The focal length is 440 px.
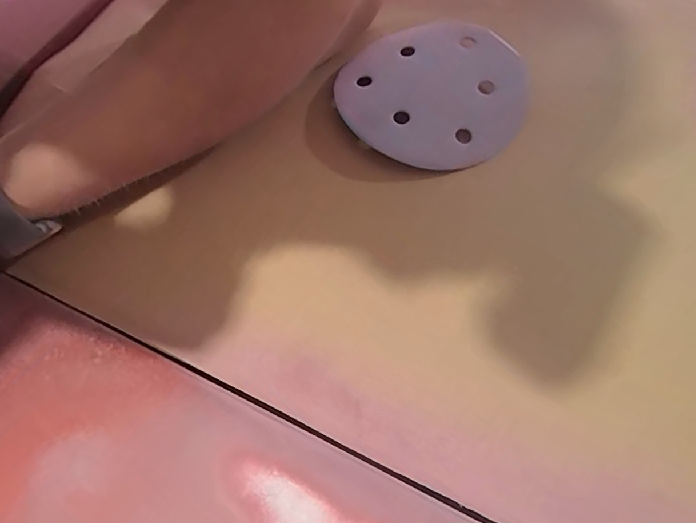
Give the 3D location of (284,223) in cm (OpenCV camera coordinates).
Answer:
(-3.6, -2.1, 24.6)

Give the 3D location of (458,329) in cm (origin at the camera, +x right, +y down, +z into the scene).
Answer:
(5.5, 3.3, 21.5)

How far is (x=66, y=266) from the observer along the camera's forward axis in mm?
241

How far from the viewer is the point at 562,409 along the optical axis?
20.0cm

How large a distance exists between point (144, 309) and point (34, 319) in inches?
2.09

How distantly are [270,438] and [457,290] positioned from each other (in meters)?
0.114

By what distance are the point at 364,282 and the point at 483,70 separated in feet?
0.517

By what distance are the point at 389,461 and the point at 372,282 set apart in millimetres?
85

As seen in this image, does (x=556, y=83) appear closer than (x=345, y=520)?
No

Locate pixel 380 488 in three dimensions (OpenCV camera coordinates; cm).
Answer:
(1.4, 9.7, 18.6)

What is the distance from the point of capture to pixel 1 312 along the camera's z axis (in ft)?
0.740

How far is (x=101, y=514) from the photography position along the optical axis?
18.8 centimetres

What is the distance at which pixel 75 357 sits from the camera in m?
0.214

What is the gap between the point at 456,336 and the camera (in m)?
0.214

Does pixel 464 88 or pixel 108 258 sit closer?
pixel 108 258

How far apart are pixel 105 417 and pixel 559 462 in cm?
20.7

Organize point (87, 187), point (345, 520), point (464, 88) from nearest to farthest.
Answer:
point (345, 520), point (87, 187), point (464, 88)

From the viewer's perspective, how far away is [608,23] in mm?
292

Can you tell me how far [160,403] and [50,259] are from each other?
0.111 metres

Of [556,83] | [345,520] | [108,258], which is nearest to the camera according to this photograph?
[345,520]

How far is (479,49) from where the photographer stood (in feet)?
0.913

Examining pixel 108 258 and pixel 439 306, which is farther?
pixel 108 258

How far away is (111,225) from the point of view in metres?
0.251
